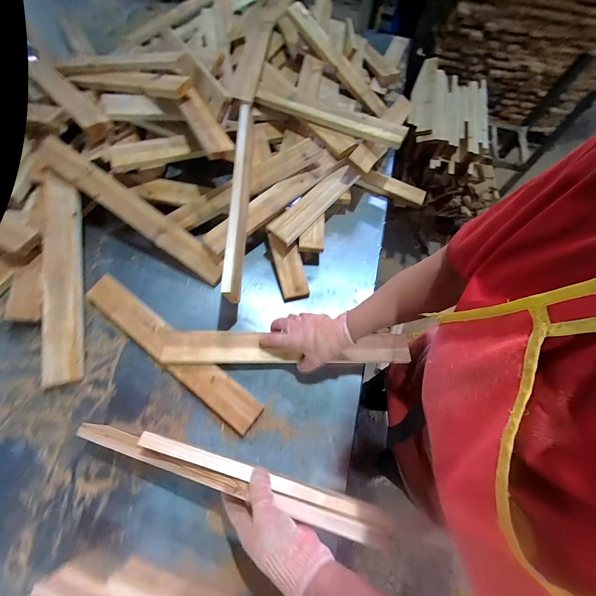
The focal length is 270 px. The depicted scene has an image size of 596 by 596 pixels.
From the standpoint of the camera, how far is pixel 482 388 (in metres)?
0.203

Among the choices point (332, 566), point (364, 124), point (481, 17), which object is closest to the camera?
point (332, 566)

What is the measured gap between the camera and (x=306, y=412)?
514mm

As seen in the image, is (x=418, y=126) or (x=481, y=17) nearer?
(x=418, y=126)

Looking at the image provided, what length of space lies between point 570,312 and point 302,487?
1.259 ft

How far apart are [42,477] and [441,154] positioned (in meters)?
1.546

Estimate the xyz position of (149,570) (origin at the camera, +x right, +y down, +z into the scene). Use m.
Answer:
(-0.224, 0.410, 0.401)

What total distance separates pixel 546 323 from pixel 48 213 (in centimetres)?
86.7

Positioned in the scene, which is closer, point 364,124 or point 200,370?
point 200,370

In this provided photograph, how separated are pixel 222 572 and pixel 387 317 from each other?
0.475m

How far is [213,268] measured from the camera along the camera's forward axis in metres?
0.599

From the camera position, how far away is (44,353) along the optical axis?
1.687 feet

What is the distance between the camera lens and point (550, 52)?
1408mm

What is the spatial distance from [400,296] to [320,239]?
29.3 cm

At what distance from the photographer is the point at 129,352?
545mm

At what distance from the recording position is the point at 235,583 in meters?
0.405

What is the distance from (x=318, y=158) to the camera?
0.694 meters

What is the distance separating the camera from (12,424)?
48.7cm

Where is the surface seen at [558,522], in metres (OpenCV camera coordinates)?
(0.155, 0.133, 0.158)

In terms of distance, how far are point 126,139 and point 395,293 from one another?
828 millimetres

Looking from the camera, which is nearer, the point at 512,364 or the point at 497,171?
the point at 512,364

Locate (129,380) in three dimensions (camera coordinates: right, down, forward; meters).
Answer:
(-0.335, 0.164, 0.529)

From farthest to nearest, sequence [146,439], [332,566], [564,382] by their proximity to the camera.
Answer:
[146,439] → [332,566] → [564,382]
